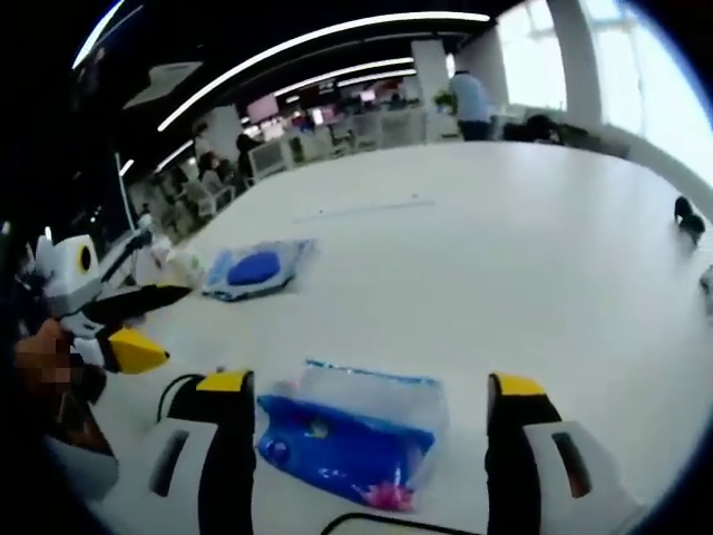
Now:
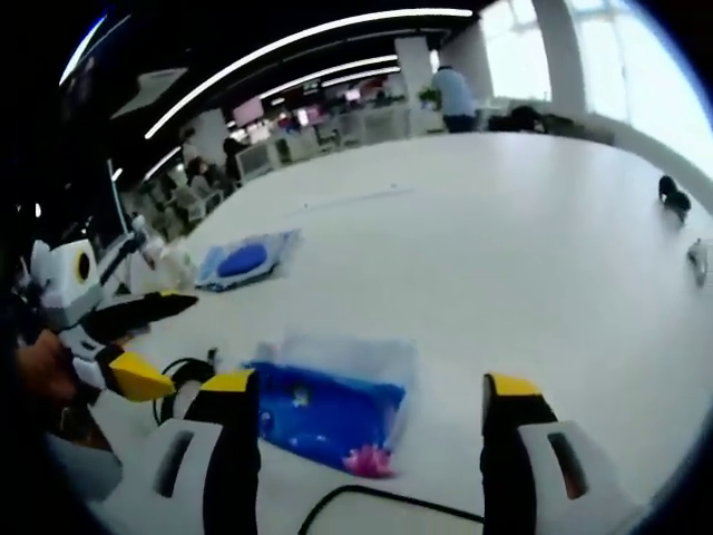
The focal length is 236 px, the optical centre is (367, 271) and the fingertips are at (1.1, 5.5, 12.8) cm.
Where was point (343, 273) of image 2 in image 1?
[363, 293]
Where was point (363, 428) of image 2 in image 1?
[385, 467]
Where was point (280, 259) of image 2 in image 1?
[294, 271]
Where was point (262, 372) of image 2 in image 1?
[278, 405]
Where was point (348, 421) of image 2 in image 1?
[369, 460]
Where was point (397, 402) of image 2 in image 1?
[425, 446]
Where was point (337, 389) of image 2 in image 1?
[359, 429]
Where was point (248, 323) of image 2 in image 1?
[260, 338]
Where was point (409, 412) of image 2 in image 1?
[437, 458]
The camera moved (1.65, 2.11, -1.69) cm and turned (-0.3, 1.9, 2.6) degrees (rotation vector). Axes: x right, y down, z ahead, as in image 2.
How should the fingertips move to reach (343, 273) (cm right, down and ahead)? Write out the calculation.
In image 1: (363, 293)
Lens distortion: small
Corrected for the turn = (363, 293) rotated by (0.3, -1.9, -2.6) degrees = (356, 292)
Shift in y = 292 - 273 = 19 px
Pixels from centre = 292 - 271 = 21 px
Depth = (focal length × move down - pixels from centre × move ahead) / shift = (236 × 2.11 - 21 × (-1.69)) / 19 = (497.96 - (-35.49)) / 19 = 533.45 / 19 = 28.1 cm
Right of the camera = (x - centre x) × depth / focal length = (343 - 367) × 28.1 / 236 = -2.9 cm
Down from the camera = (y - centre y) × depth / focal length = (273 - 271) × 28.1 / 236 = 0.2 cm
From the fingertips = (right, down, depth) - fingertips = (-2.9, 0.2, 28.1) - (1.1, 5.5, 12.8) = (-4.0, -5.3, 15.3) cm
Between the fingers? no
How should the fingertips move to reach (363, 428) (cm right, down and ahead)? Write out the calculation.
In image 1: (385, 467)
Lens distortion: too large to triangulate
Estimated depth ≈ 13.5 cm
Right of the camera ≈ -0.3 cm
Down from the camera ≈ 10.7 cm
From the fingertips = (right, down, depth) - fingertips = (-0.3, 10.7, 13.5) - (1.1, 5.5, 12.8) = (-1.4, 5.2, 0.7) cm
Between the fingers? no
